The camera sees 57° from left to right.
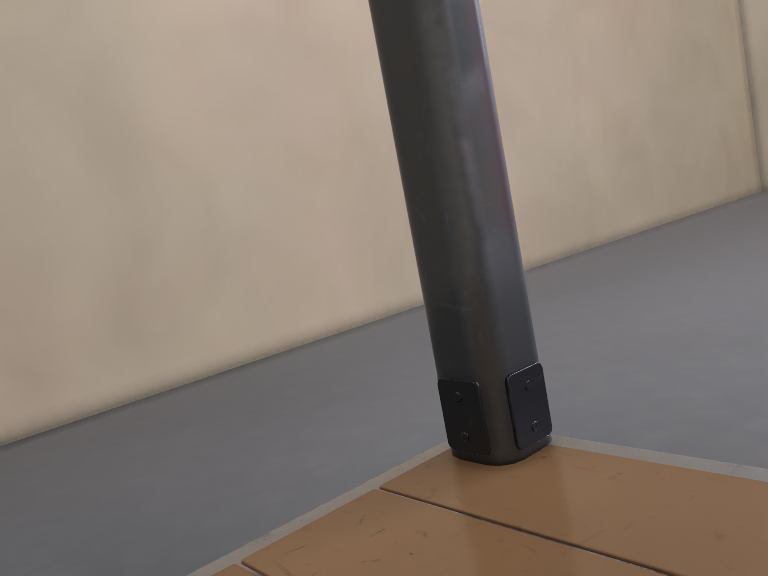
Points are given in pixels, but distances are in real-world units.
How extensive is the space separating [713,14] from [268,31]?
230.8cm

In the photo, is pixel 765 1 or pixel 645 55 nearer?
pixel 645 55

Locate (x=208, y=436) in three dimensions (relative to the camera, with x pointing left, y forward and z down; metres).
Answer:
(0.264, 1.069, 0.223)

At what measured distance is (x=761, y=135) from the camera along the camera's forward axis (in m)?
3.301

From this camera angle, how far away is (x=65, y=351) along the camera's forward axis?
133.0 cm

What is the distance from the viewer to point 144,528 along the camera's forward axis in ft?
2.522

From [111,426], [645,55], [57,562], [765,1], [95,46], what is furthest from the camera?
[765,1]

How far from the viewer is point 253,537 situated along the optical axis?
695 mm

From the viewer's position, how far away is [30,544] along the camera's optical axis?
2.576ft

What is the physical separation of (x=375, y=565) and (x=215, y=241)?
4.231ft

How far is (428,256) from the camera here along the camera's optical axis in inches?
15.72

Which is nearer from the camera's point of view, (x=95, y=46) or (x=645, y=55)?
(x=95, y=46)

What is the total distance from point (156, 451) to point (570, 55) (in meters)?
1.948

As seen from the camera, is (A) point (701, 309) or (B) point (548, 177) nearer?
(A) point (701, 309)

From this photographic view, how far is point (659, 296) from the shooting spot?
144.8 centimetres

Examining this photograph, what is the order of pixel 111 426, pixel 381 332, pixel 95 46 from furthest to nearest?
1. pixel 381 332
2. pixel 95 46
3. pixel 111 426

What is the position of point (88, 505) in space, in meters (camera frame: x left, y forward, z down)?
(0.363, 0.873, 0.267)

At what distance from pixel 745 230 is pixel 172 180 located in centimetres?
168.0

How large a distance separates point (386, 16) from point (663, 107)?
2.698 m

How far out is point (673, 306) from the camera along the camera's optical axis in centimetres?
133.5

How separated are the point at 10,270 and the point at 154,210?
0.295 metres

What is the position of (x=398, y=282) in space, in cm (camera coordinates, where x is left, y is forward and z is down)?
(-3.8, 186.9, -1.4)

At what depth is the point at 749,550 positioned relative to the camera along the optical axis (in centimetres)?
27.3
